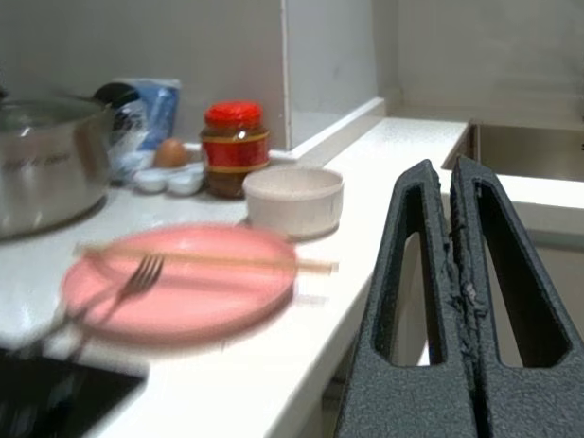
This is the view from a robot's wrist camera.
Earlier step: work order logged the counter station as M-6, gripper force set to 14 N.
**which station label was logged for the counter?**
M-6.

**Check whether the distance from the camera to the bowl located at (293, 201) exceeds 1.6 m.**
no

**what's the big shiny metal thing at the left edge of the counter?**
It's a metal cooking pot.

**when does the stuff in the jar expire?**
Can't tell from the photo.

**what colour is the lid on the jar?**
The jar's lid is red.

